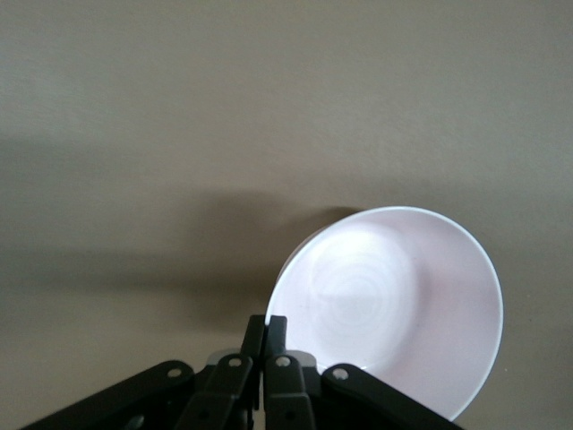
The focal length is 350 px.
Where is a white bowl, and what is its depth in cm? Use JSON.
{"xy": [390, 291], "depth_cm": 20.6}
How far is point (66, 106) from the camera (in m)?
0.235
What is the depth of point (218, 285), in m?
0.272
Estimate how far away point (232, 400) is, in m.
0.094
